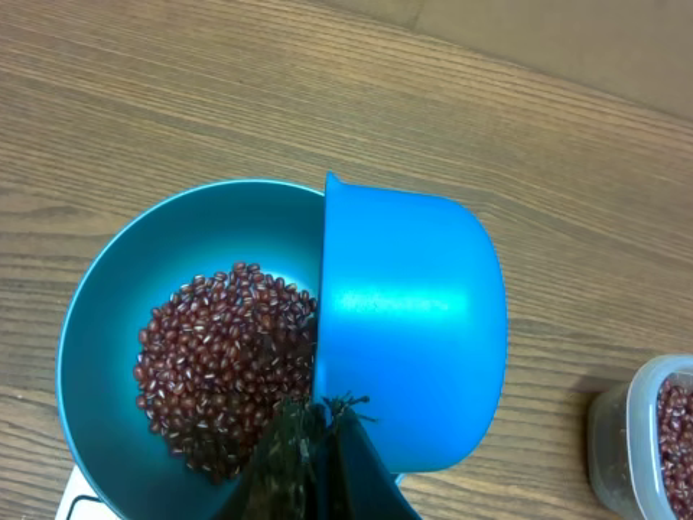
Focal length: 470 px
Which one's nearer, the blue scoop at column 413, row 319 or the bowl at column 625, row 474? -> The blue scoop.
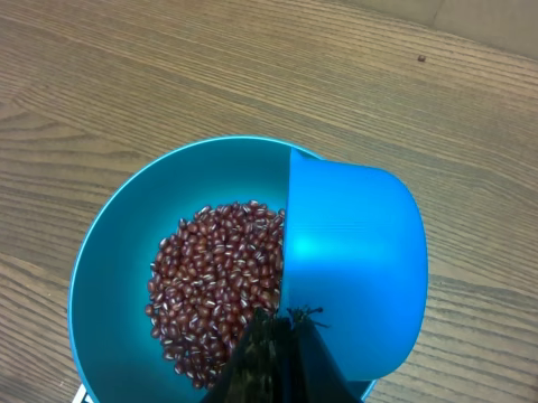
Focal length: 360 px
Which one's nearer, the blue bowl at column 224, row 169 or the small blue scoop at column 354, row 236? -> The small blue scoop.
